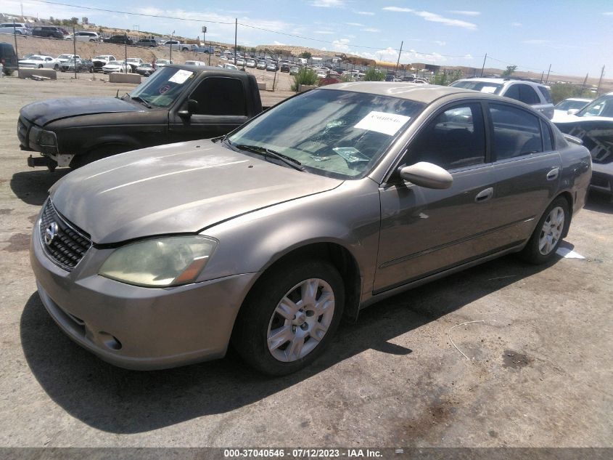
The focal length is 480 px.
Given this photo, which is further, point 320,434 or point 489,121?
point 489,121

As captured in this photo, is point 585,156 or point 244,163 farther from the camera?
point 585,156

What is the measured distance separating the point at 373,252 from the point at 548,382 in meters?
1.36

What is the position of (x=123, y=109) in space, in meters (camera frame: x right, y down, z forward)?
(-2.22, -1.46, 5.82)

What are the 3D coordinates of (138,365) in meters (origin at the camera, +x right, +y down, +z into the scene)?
(-0.81, 0.65, 2.30)

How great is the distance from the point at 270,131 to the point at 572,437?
2.79 metres

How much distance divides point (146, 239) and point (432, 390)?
1.82 m

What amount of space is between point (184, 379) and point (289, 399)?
23.8 inches

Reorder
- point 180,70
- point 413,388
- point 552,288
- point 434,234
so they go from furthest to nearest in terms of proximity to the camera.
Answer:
point 180,70
point 552,288
point 434,234
point 413,388

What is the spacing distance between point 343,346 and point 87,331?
1.57 metres

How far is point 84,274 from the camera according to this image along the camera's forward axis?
233 cm

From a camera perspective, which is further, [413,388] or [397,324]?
[397,324]

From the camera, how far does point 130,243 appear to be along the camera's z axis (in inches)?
91.7

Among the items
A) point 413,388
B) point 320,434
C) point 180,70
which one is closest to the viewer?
point 320,434

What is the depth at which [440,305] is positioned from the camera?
12.7 ft

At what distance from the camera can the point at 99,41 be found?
194ft

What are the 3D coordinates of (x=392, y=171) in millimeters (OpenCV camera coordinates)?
(555, -378, 3076)

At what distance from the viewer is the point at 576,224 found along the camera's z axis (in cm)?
661

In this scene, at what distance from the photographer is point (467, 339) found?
11.1 ft

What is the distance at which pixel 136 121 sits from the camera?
5688mm

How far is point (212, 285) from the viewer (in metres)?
2.29

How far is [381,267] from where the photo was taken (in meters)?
3.09

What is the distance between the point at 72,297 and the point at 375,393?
1.69m
